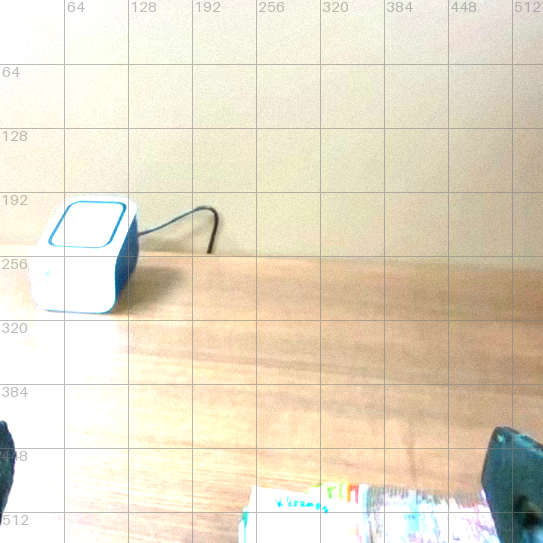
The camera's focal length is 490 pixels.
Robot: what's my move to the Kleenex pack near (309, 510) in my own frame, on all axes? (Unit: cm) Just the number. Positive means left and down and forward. (-2.9, 13.4, 9.6)
